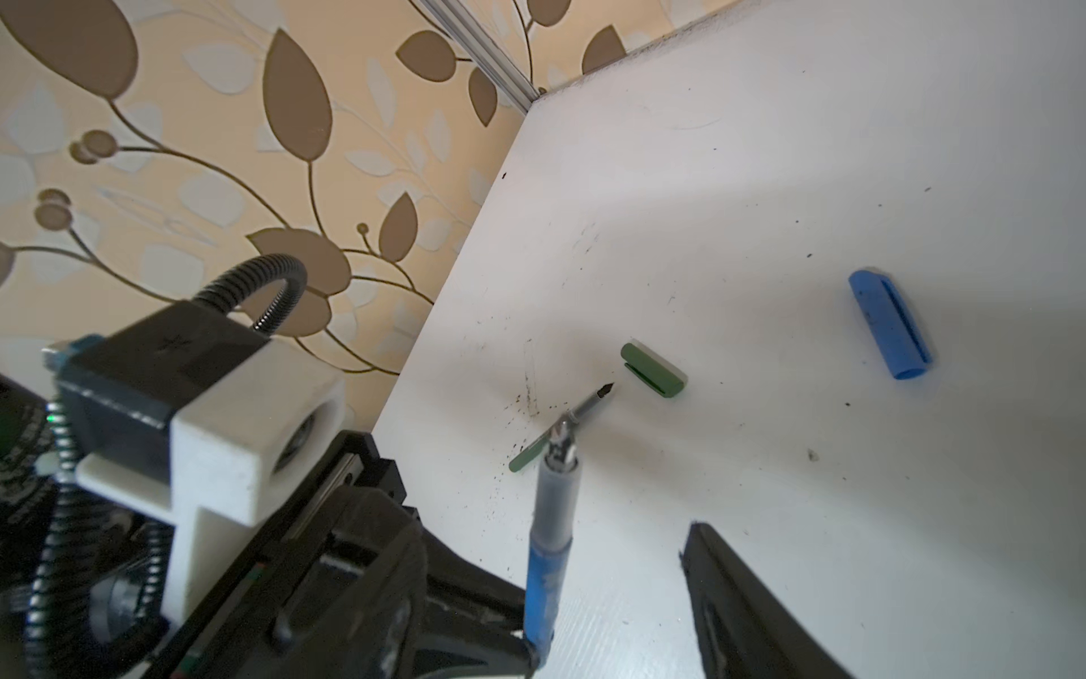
<question>If the green cap at pixel <654, 371> were pushed to the blue pen cap at pixel <890, 323>, would it move closer to the viewer or farther from the viewer?</question>
<answer>closer</answer>
<question>If you use the green cap at pixel <654, 371> as a reference, is the blue pen cap at pixel <890, 323> on the left or the right in the photo?</question>
<answer>right</answer>
